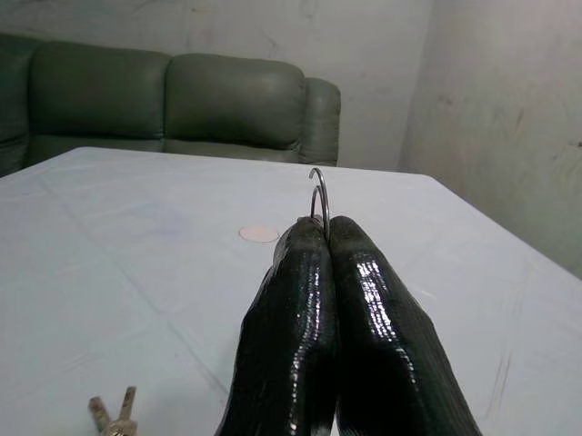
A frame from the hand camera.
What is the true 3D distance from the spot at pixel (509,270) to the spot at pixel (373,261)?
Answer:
Roughly 427mm.
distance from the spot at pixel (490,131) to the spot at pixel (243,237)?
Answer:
Roughly 968mm.
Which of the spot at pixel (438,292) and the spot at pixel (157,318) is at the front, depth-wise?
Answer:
The spot at pixel (157,318) is nearer.
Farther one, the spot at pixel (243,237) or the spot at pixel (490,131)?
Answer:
The spot at pixel (490,131) is deeper.
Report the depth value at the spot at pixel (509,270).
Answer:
I'd estimate 424mm.
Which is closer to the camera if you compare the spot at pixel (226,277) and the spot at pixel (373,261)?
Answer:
That's the spot at pixel (373,261).
